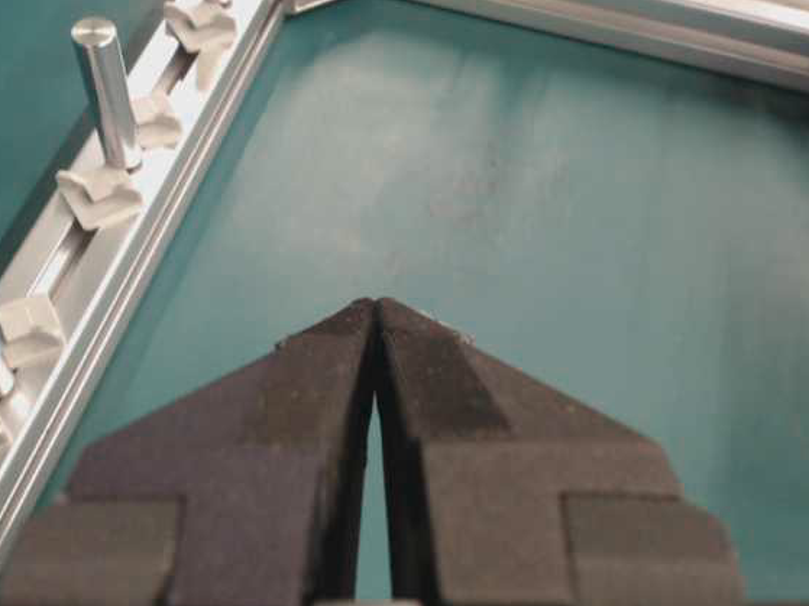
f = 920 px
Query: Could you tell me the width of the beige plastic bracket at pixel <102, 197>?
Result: 0.8 inches
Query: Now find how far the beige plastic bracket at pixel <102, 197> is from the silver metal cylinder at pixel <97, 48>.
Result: 1.8 inches
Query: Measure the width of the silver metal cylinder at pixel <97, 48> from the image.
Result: 0.4 inches
